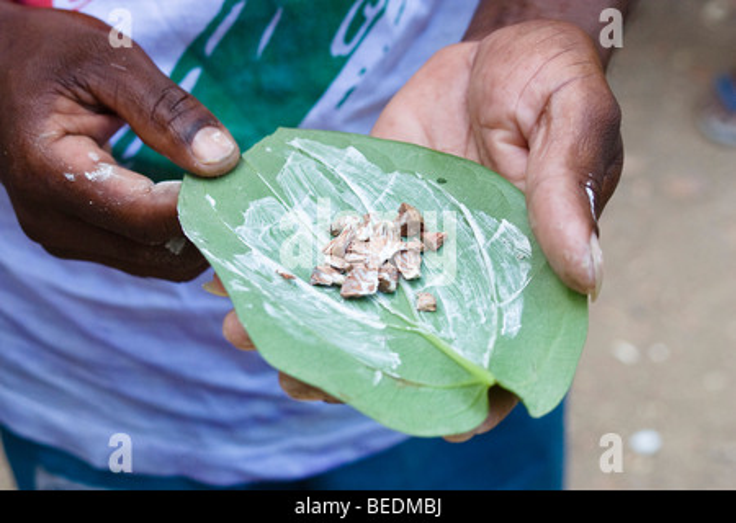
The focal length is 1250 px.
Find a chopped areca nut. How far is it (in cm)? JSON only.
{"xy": [376, 254], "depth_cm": 39.9}
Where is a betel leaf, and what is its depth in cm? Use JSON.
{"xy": [390, 329], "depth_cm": 38.1}
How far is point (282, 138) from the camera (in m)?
0.433
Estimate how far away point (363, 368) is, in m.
0.360
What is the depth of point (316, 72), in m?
0.449
